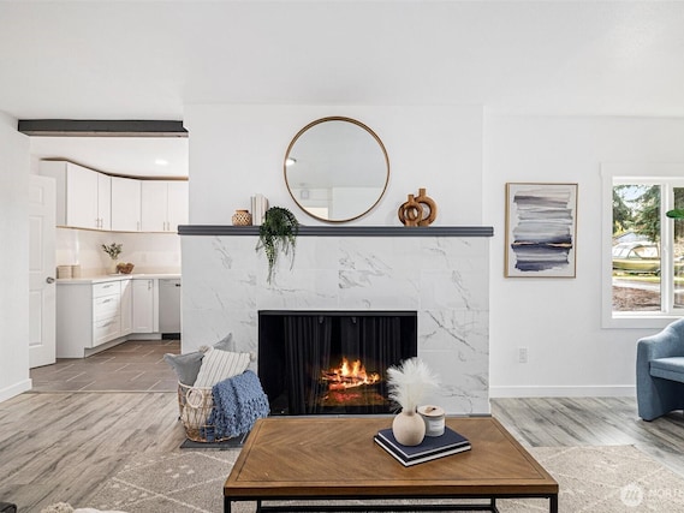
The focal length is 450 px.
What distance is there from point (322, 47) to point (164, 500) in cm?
253

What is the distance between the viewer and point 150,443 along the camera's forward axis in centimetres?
290

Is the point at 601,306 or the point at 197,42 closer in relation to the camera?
the point at 197,42

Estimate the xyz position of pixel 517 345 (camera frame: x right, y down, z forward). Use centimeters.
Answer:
(152, 77, 389)

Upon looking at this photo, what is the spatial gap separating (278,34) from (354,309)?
194 centimetres

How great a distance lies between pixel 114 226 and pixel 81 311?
1.52 m

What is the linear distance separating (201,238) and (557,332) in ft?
10.1

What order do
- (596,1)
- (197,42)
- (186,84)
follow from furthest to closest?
(186,84), (197,42), (596,1)

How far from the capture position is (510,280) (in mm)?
3891

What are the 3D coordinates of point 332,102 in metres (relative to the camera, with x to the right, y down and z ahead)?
(-0.07, -1.19, 3.50)

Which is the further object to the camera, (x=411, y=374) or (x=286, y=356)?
(x=286, y=356)

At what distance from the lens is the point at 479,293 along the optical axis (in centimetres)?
346

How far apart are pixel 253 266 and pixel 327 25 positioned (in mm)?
1776

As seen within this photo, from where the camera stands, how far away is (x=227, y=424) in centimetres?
285

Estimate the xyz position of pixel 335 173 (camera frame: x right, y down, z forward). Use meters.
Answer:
(-0.05, -0.65, 3.53)

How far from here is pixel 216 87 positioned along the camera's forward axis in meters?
3.20

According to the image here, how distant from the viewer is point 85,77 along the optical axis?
3032mm

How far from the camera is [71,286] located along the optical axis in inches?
209

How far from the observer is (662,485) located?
2326 millimetres

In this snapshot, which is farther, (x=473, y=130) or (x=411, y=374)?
(x=473, y=130)

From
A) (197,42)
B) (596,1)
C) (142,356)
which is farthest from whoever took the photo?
(142,356)

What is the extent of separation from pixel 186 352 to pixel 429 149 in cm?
244

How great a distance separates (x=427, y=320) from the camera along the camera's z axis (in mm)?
3445
